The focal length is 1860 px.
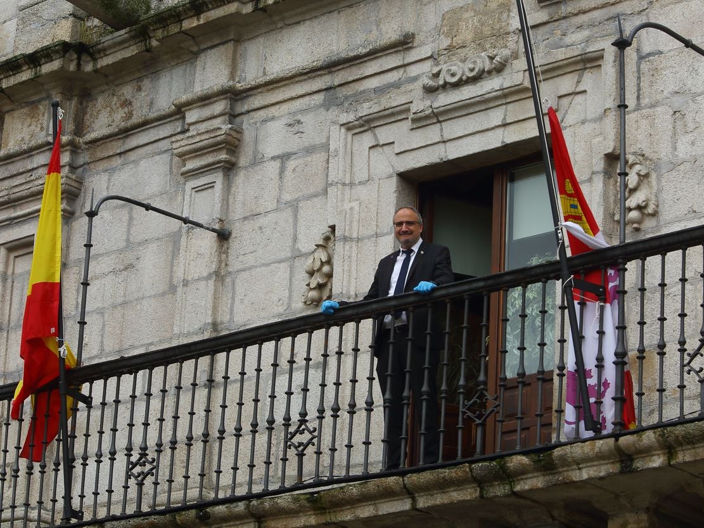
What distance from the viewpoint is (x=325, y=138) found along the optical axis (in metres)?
11.2

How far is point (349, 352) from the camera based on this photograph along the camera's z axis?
10602 mm

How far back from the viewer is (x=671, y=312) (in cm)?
936

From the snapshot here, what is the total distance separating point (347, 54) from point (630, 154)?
2.21m

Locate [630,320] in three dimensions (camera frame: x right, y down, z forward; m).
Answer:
(1.42, 0.29, 9.47)

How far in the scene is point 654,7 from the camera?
32.7 ft

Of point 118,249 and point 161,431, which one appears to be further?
point 118,249

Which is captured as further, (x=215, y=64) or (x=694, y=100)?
(x=215, y=64)

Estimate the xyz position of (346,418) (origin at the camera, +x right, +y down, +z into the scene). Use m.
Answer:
(-0.03, 0.87, 10.50)

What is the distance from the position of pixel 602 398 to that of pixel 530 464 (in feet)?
1.85

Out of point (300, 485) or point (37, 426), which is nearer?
point (300, 485)

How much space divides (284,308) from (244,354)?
924 mm

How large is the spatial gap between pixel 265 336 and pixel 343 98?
6.74ft

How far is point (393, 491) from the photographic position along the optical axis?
8.87 meters

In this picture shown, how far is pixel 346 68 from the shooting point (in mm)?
11273

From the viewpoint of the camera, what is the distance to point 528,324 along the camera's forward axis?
33.7 feet

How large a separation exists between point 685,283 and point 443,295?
1177 millimetres

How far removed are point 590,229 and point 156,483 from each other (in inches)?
107

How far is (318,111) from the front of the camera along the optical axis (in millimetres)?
11344

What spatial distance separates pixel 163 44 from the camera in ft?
39.5

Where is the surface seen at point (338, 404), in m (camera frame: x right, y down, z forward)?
(-0.07, 0.72, 9.56)
